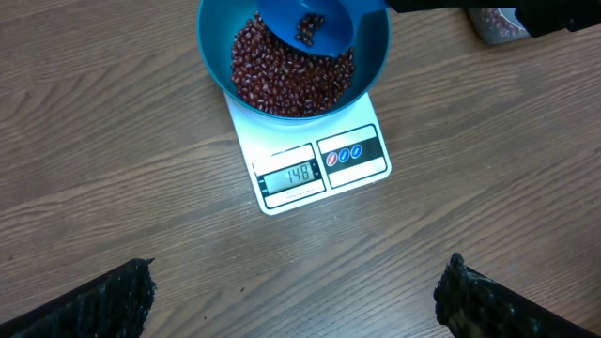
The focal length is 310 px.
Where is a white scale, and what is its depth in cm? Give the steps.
Position in the image: (315, 158)
Edge pixels: (244, 156), (375, 116)
Size in pixels = √((375 − 244)² + (156 − 116)²) = 137 px
Real size ≈ 15.2 cm
Distance = focal length × real size / size in pixels = 310 × 15.2 / 137 = 34.4 cm
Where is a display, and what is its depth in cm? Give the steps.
Position in the image: (295, 175)
Edge pixels: (266, 185), (312, 170)
Size in pixels = √((312 − 266)² + (185 − 170)²) = 48 px
Real size ≈ 5.3 cm
Distance = focal length × real size / size in pixels = 310 × 5.3 / 48 = 34.2 cm
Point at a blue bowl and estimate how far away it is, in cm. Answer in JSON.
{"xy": [223, 14], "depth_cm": 29.2}
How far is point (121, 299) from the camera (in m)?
0.081
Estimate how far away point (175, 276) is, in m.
0.331
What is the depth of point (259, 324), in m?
0.331
